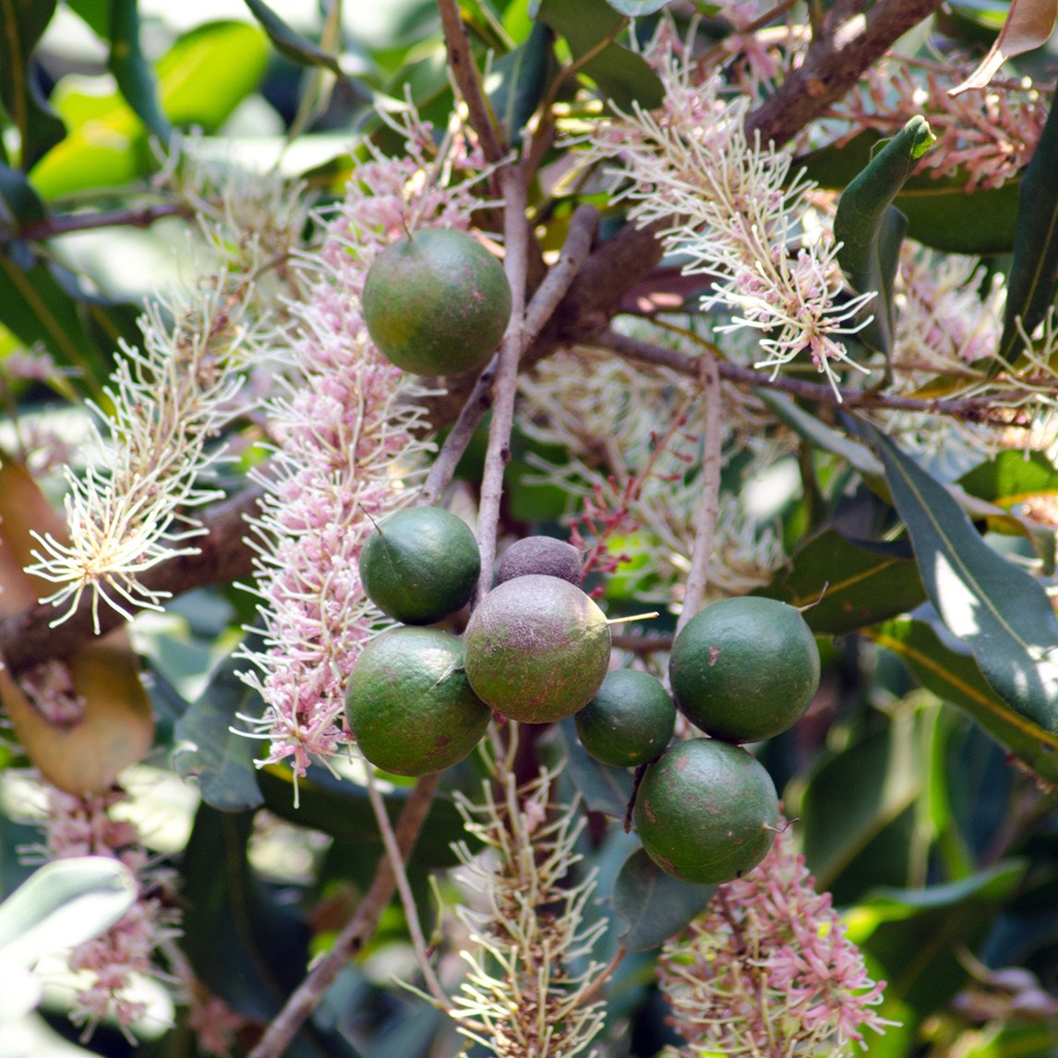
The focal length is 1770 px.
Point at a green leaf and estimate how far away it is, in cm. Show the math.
Pixel: (878, 226)
Endpoints: (861, 339), (912, 118)
Span in the image = √((912 − 861)² + (339 − 118)²) = 227 px
True span ≈ 5.1 cm
Distance from the camera = focal length × true span ÷ span in the image = 1770 × 5.1 ÷ 227 = 39.8 cm
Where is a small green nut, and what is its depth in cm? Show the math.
Pixel: (420, 565)
Endpoints: (365, 591), (475, 540)
Span in the image = √((475 − 365)² + (591 − 540)²) = 121 px
True span ≈ 2.5 cm
Distance from the camera = focal length × true span ÷ span in the image = 1770 × 2.5 ÷ 121 = 36.6 cm
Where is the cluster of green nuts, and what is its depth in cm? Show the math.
Pixel: (558, 625)
Endpoints: (367, 276), (738, 874)
Span in the image = √((738 − 367)² + (874 − 276)²) = 704 px
True span ≈ 14.7 cm
Distance from the camera = focal length × true span ÷ span in the image = 1770 × 14.7 ÷ 704 = 37.0 cm
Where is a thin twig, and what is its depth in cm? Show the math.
Pixel: (795, 384)
Endpoints: (585, 342), (1004, 422)
Span in the image = √((1004 − 585)² + (422 − 342)²) = 427 px
True span ≈ 11.3 cm
Distance from the camera = focal length × true span ÷ span in the image = 1770 × 11.3 ÷ 427 = 46.8 cm
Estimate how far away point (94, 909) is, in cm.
37.4
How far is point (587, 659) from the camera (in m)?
0.353
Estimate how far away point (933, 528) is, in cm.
45.0
